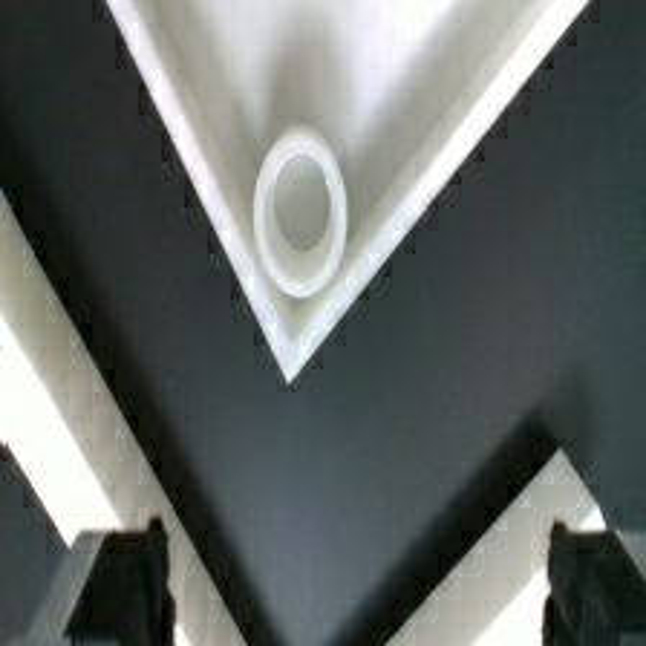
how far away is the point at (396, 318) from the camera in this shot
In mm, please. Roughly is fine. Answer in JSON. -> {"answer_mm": 193}
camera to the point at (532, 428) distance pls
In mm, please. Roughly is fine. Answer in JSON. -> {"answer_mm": 204}
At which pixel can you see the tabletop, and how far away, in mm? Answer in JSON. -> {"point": [151, 243], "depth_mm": 185}
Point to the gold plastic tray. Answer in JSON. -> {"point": null}
